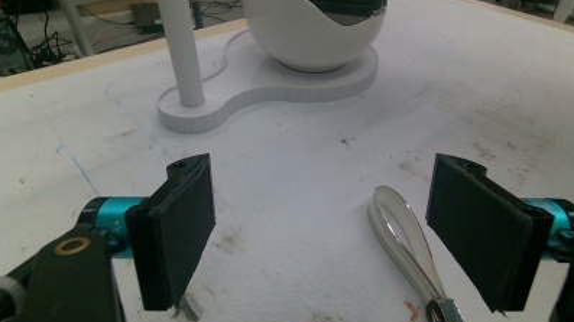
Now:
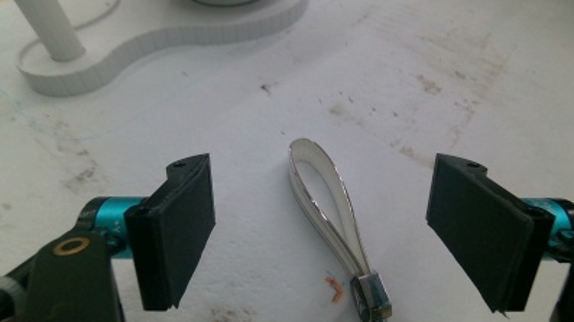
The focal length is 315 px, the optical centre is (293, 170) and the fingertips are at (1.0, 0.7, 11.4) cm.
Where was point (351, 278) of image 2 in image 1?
[427, 303]
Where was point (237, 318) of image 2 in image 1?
out of view
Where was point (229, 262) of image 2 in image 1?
[324, 278]
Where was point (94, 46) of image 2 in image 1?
[212, 97]
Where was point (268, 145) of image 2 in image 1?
[350, 188]
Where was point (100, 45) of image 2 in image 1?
[216, 96]
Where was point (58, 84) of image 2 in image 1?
[186, 124]
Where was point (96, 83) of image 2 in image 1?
[211, 125]
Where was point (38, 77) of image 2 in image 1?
[173, 117]
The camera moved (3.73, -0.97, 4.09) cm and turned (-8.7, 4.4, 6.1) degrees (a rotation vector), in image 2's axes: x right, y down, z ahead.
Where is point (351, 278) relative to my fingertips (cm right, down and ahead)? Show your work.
Same point in image 1: (427, 303)
Lens distortion: small
Corrected for the turn = (427, 303) rotated by (8.7, -4.4, -6.1) degrees = (404, 234)
Shift in x = 404 − 351 = 53 px
Pixels from centre = 404 − 293 = 111 px
Depth = (focal length × move right − pixels from centre × move ahead) / shift = (315 × 3.73 − 111 × 4.09) / 53 = (1174.95 − 453.99) / 53 = 720.96 / 53 = 13.6 cm
Right of the camera = (x − centre x) × depth / focal length = (351 − 293) × 13.6 / 315 = 2.5 cm
Down from the camera = (y − centre y) × depth / focal length = (278 − 170) × 13.6 / 315 = 4.7 cm
From the fingertips = (right, down, depth) − fingertips = (2.5, 4.7, 13.6) − (1.0, 0.7, 11.4) = (1.5, 4.0, 2.2) cm
Is that point where the fingertips would close? no
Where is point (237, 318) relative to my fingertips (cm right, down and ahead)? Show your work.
Same point in image 1: out of view, so can't triangulate
Depth ≈ 12.7 cm
Right of the camera = (x − centre x) × depth / focal length = (237 − 293) × 12.7 / 315 = -2.3 cm
Down from the camera = (y − centre y) × depth / focal length = (318 − 170) × 12.7 / 315 = 6.0 cm
From the fingertips = (right, down, depth) − fingertips = (-2.3, 6.0, 12.7) − (1.0, 0.7, 11.4) = (-3.3, 5.3, 1.3) cm
Is that point where the fingertips would close? no
